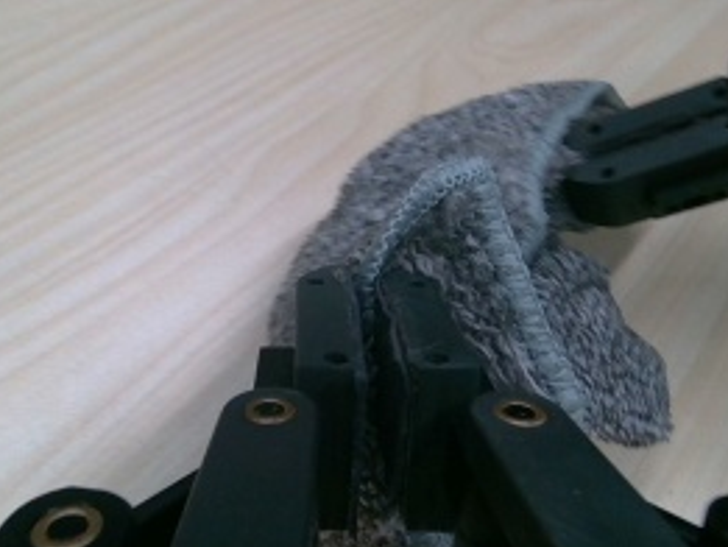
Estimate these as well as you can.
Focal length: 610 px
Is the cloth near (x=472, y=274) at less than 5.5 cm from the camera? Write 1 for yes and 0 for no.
0
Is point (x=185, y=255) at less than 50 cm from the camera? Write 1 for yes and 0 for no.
1
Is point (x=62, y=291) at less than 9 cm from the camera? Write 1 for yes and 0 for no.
0
